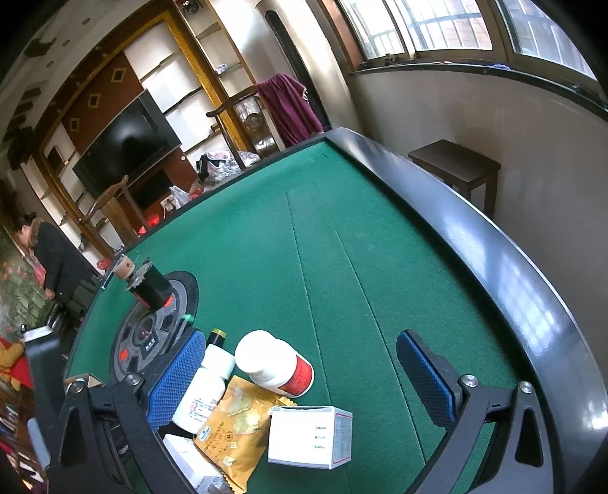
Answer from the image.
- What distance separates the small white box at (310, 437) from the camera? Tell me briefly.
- 91 mm from the camera.
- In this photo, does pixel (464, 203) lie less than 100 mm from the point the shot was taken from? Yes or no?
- No.
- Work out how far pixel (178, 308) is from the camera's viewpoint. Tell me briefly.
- 292 mm from the camera.
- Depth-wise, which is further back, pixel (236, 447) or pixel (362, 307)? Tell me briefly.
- That would be pixel (362, 307).
